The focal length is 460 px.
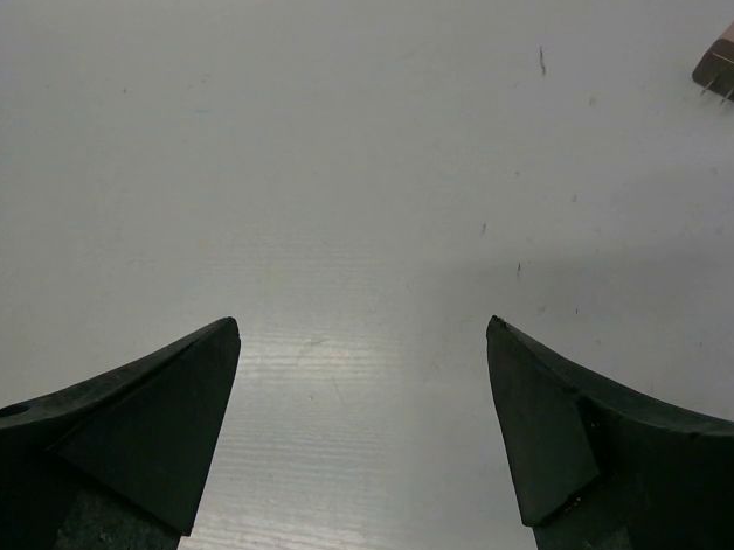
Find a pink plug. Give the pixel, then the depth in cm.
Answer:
(722, 67), 28.2 cm

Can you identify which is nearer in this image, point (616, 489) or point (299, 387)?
point (616, 489)

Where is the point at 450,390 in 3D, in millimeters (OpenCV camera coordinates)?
(52, 73, 287)

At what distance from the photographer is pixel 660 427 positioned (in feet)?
0.205

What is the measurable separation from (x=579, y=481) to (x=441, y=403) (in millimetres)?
212

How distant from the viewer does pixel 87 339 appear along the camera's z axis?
360mm

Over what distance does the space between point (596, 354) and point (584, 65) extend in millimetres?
207

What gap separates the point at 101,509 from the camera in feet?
0.258

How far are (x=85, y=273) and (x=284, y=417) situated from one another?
21.2cm

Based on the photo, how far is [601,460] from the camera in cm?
7.1

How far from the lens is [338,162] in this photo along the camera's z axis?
35.0cm

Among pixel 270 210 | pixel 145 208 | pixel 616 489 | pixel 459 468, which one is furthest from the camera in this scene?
pixel 145 208

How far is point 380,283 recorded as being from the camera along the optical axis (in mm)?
317

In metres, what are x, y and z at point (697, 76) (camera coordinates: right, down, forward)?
(0.221, -0.133, 0.299)

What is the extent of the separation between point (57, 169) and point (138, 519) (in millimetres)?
425

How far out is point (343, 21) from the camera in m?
0.386

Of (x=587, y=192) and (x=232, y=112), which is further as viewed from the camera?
(x=232, y=112)

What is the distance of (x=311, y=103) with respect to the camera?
0.371m
